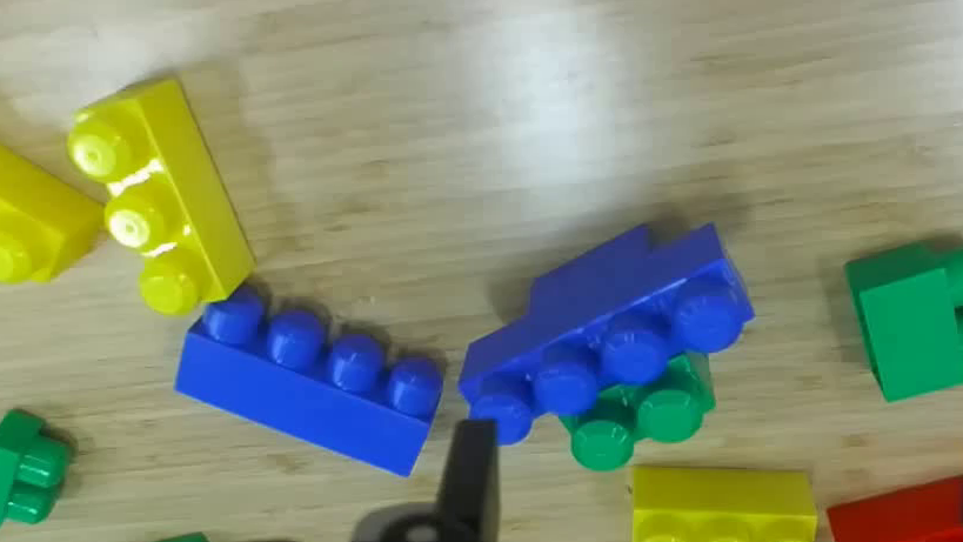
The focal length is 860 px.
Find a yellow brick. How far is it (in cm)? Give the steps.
Pixel: (135, 135)
Endpoints: (114, 95), (203, 300)
Span in the image = √((203 − 114)² + (300 − 95)²) = 223 px
Real span ≈ 9.4 cm
Distance from the camera = focal length × real span ÷ span in the image = 860 × 9.4 ÷ 223 = 36.3 cm
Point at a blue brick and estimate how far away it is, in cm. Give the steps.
Pixel: (319, 392)
Endpoints: (189, 329), (429, 425)
Span in the image = √((429 − 189)² + (425 − 329)²) = 258 px
Real span ≈ 12.6 cm
Distance from the camera = focal length × real span ÷ span in the image = 860 × 12.6 ÷ 258 = 42.0 cm
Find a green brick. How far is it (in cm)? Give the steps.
Pixel: (920, 288)
Endpoints: (912, 245), (948, 387)
Span in the image = √((948 − 912)² + (387 − 245)²) = 146 px
Real span ≈ 7.0 cm
Distance from the camera = focal length × real span ÷ span in the image = 860 × 7.0 ÷ 146 = 41.2 cm
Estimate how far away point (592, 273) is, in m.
0.390
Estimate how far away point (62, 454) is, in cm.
48.1
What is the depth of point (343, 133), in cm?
39.7
